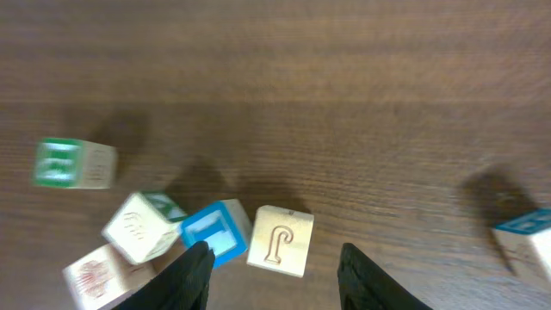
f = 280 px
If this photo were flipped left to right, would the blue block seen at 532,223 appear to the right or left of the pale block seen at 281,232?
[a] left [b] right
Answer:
a
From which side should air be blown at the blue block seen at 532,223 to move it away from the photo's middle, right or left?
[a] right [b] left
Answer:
b
